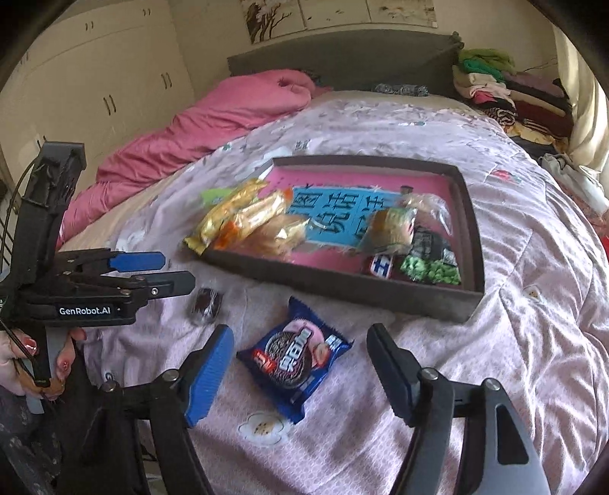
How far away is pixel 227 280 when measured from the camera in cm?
22.8

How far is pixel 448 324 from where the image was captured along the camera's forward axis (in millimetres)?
153

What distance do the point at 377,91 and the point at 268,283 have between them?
5.840 ft

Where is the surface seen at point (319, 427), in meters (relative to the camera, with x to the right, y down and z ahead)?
(0.011, 0.108, 0.130)

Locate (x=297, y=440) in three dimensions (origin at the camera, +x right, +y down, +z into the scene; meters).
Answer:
(-0.003, 0.117, 0.125)

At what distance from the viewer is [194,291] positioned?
0.744 ft

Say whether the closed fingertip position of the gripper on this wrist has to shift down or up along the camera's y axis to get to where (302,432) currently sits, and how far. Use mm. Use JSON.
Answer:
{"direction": "down", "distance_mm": 76}

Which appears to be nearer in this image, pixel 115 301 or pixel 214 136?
pixel 115 301

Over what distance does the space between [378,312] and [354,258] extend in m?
0.057

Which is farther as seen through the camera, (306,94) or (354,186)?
(306,94)

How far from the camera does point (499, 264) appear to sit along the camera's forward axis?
0.175 meters

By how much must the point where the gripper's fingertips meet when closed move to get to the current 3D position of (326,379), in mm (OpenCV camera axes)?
(16, 45, 24)

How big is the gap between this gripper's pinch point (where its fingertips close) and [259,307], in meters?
0.080

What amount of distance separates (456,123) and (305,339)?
2.749ft

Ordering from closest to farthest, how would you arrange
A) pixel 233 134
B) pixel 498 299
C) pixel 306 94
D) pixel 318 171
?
1. pixel 498 299
2. pixel 318 171
3. pixel 233 134
4. pixel 306 94

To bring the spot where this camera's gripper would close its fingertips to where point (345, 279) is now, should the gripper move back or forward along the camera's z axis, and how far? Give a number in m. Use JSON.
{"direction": "forward", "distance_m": 0.041}

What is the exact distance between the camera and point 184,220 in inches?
12.80

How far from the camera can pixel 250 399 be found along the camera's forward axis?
0.151 meters

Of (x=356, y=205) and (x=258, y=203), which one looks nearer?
(x=258, y=203)

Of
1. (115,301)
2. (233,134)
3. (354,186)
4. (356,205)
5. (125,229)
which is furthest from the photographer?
(233,134)

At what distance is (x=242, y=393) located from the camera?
0.154 metres

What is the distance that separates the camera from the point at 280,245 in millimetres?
222

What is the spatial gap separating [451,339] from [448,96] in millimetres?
1959

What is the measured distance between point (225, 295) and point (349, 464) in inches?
7.09

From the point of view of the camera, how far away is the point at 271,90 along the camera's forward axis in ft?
2.216

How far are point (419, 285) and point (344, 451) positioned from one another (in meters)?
0.121

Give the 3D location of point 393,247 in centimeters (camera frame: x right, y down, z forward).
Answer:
(7.1, -1.4, 17.1)
